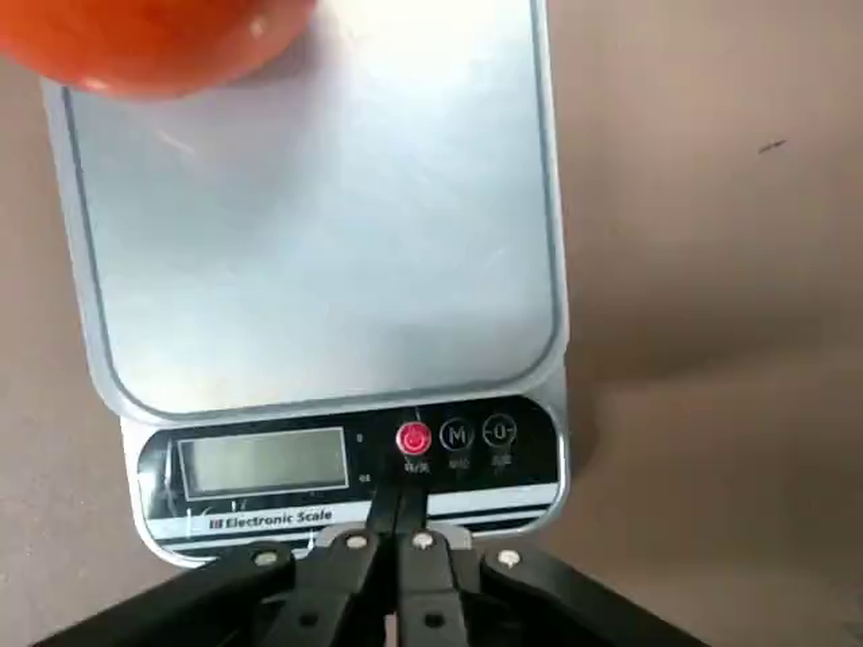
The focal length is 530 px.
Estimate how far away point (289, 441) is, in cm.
17.5
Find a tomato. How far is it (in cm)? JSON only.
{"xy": [122, 47], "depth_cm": 9.9}
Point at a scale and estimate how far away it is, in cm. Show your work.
Location: (316, 243)
Edges: (80, 301), (563, 252)
Span in pixels = √((563 - 80)² + (301 - 252)²) = 485 px
Real span ≈ 14.3 cm
Depth = focal length × real span / span in pixels = 530 × 14.3 / 485 = 15.6 cm
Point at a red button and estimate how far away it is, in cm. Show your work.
Location: (414, 437)
Edges: (413, 422), (413, 456)
Span in pixels = 456 - 422 = 34 px
Real span ≈ 1.2 cm
Depth = focal length × real span / span in pixels = 530 × 1.2 / 34 = 18.7 cm
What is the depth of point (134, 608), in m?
0.089
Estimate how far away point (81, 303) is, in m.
0.151
